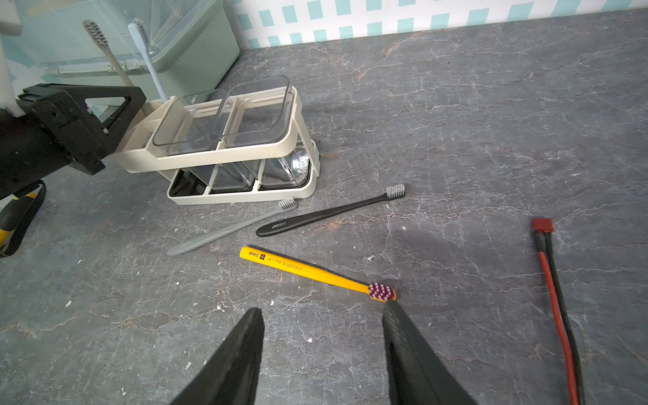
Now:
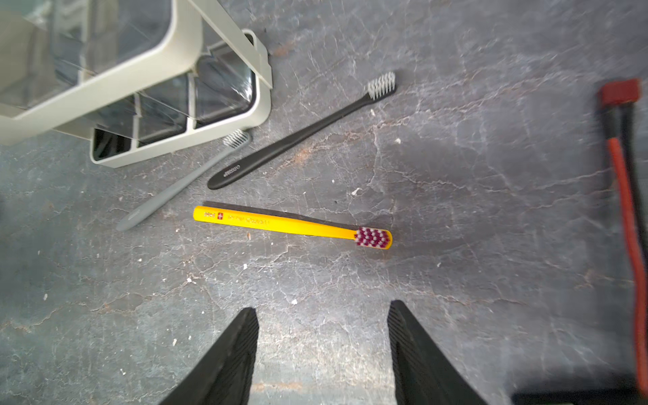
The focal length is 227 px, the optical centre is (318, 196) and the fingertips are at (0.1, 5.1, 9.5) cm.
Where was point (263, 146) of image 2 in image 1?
[304, 212]
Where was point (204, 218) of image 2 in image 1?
[247, 257]
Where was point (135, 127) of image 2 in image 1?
[211, 179]
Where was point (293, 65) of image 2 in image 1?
[335, 166]
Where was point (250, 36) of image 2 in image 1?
[313, 144]
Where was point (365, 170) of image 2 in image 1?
[378, 244]
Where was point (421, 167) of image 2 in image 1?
[419, 249]
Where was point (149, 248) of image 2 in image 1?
[188, 274]
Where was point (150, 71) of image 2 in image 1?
[260, 152]
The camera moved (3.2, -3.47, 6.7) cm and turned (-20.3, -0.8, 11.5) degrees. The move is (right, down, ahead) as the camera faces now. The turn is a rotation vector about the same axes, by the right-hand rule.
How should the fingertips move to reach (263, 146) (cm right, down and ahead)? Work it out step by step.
In image 1: (304, 212)
Lens distortion: small
Corrected for the turn = (304, 212) rotated by (20.3, 0.8, -11.5) degrees = (302, 133)
Parallax in x = 302 - 263 = 39 px
Pixels from centre = 302 - 318 = -16 px
Depth = (focal length * move right - pixels from centre * move ahead) / parallax = (227 * 3.2 - (-16) * 6.7) / 39 = (726.4 - (-107.2)) / 39 = 833.6 / 39 = 21.4 cm
Right of the camera ≈ -5.2 cm
Down from the camera ≈ -4.4 cm
Offset = (right, down, depth) - fingertips = (-5.2, -4.4, 21.4) - (0.1, 5.1, 9.5) = (-5.3, -9.5, 11.9) cm
Between the fingers? no
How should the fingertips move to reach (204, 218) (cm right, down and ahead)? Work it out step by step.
In image 1: (247, 257)
Lens distortion: small
Corrected for the turn = (247, 257) rotated by (20.3, 0.8, -11.5) degrees = (258, 188)
Parallax in x = 258 - 204 = 54 px
Pixels from centre = 258 - 318 = -60 px
Depth = (focal length * move right - pixels from centre * move ahead) / parallax = (227 * 3.2 - (-60) * 6.7) / 54 = (726.4 - (-402)) / 54 = 1128.4 / 54 = 20.9 cm
Right of the camera = (x - centre x) * depth / focal length = (204 - 318) * 20.9 / 227 = -10.5 cm
Down from the camera = (y - centre y) * depth / focal length = (218 - 196) * 20.9 / 227 = 2.0 cm
Offset = (right, down, depth) - fingertips = (-10.5, 2.0, 20.9) - (0.1, 5.1, 9.5) = (-10.6, -3.1, 11.4) cm
Between the fingers? no
